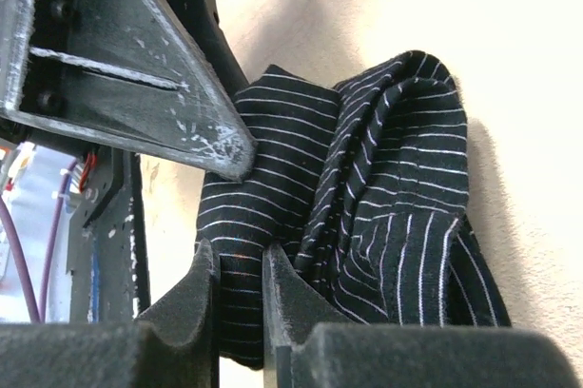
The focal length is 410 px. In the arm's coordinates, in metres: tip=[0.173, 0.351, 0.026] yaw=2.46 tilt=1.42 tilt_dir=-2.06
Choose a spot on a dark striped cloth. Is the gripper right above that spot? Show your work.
Dark striped cloth: at (352, 194)
Going straight down, the gripper lands at: (245, 248)
Error right in the image ~ 0.039 m
Error up in the image ~ 0.010 m
Image right, in the arm's axes = (cos(yaw), sin(yaw)) = (cos(2.46), sin(2.46)) = (-0.777, 0.630)
Image up, in the arm's axes = (-sin(yaw), cos(yaw)) = (-0.630, -0.777)
Move = error right * image right + error up * image up = 0.039 * (-0.777, 0.630) + 0.010 * (-0.630, -0.777) = (-0.037, 0.017) m
Target = tip + move = (0.173, 0.351) + (-0.037, 0.017) = (0.136, 0.368) m
Length of the move = sqrt((-0.037)**2 + 0.017**2) = 0.041 m
Lined up (within 0.02 m)? 0.041 >= 0.02, so no
